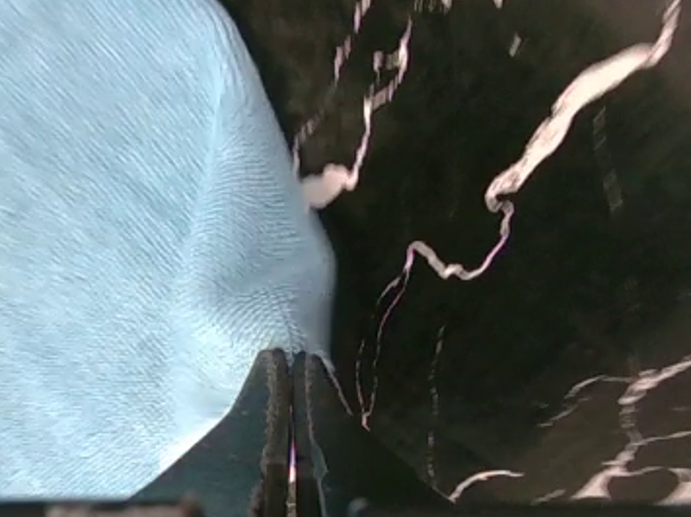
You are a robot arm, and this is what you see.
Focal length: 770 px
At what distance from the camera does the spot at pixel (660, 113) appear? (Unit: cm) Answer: 17.8 cm
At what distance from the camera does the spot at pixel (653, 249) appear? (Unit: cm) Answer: 18.1 cm
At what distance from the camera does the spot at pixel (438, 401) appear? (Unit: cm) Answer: 18.8 cm
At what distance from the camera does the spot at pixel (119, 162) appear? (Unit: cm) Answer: 17.4 cm
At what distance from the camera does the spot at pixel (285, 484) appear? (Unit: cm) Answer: 8.8 cm
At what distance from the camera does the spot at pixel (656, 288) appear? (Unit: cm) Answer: 18.2 cm
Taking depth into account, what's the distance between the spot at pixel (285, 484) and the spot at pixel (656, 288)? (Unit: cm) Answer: 12.5 cm
